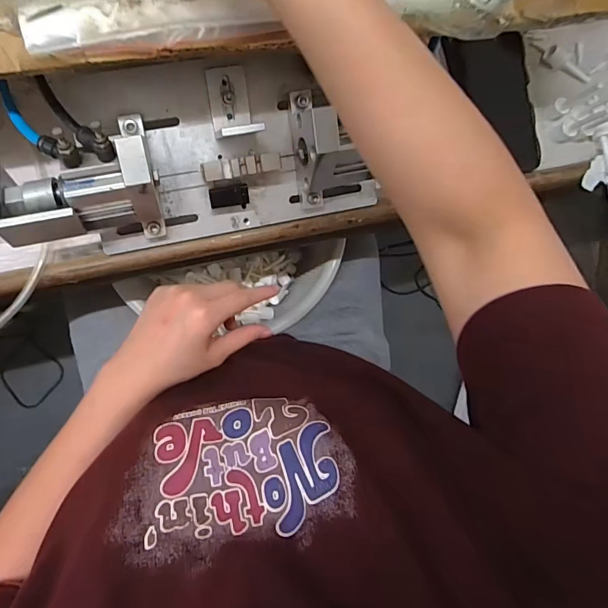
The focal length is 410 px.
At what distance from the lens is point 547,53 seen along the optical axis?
497 mm

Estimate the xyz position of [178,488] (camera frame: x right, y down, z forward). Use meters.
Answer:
(-0.075, 0.105, 0.243)

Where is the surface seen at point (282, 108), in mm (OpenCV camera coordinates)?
(-22, -187, 367)

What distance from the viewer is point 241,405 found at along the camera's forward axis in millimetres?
291

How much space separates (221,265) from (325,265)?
16.4 cm

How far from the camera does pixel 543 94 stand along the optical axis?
19.31 inches

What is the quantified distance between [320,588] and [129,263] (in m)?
0.303

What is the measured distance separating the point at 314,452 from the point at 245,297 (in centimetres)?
13.9

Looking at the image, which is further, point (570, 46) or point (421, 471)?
point (570, 46)

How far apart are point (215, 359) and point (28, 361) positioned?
3.100 ft

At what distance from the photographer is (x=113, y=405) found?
30.3cm

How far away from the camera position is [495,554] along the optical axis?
189 mm

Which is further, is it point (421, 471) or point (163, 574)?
point (421, 471)

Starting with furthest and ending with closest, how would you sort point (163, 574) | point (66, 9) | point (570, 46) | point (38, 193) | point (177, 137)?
point (570, 46), point (177, 137), point (38, 193), point (66, 9), point (163, 574)

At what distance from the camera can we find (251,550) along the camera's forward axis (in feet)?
0.701

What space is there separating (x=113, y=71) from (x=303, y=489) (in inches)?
13.57

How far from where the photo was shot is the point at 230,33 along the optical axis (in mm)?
251

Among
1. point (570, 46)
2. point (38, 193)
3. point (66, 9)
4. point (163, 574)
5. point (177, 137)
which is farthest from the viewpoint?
point (570, 46)

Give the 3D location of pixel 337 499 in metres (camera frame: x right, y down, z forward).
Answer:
(0.014, 0.099, 0.230)

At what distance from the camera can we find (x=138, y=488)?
0.237m

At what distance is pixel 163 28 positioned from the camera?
236 millimetres

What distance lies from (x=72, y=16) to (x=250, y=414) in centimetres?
28.7

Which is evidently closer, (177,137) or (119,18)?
(119,18)
